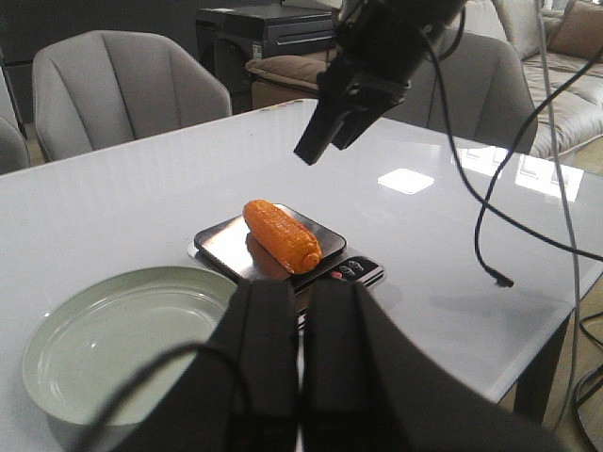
From the lens, the pale green plate located at (105, 333) is about 17.6 inches away.
The distance separating the spot at pixel (414, 246) and the corn located at (281, 234) is roughly 7.9 inches.
In this image, the spot at pixel (337, 64) is behind the spot at pixel (307, 378) by roughly 10.8 inches.
The camera is separated from the spot at pixel (414, 246) by 23.5 inches.
Depth comparison of the spot at pixel (536, 196) and the corn located at (281, 234): the farther is the spot at pixel (536, 196).
The spot at pixel (296, 80) sits 73.7 inches from the camera.
Checking the spot at pixel (148, 49) against the spot at pixel (485, 363), the one with less depth is the spot at pixel (485, 363).
A string stretched from the pale green plate located at (105, 333) to the spot at pixel (148, 49) would measure 37.7 inches.
